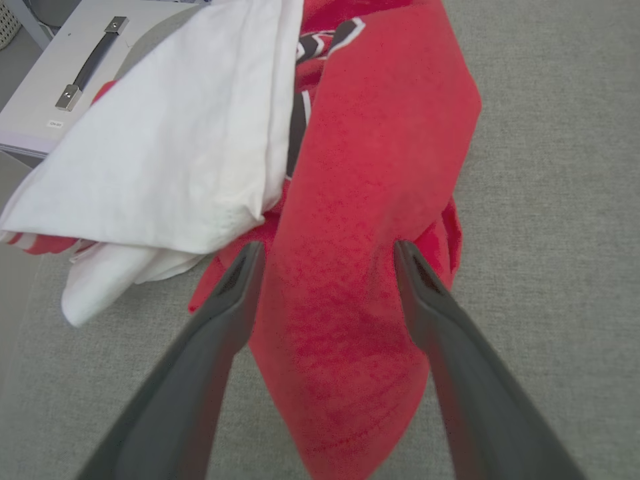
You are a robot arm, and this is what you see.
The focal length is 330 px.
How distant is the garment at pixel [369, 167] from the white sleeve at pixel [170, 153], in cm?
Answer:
7.6 centimeters.
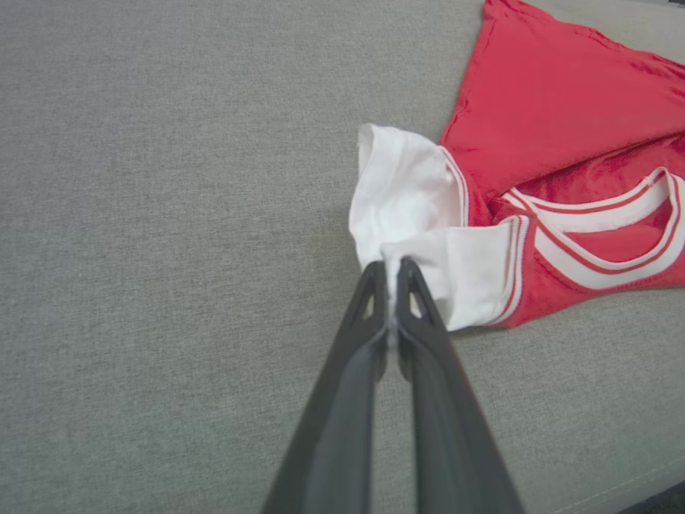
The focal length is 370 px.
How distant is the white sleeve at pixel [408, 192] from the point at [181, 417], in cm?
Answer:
14.9 centimeters.
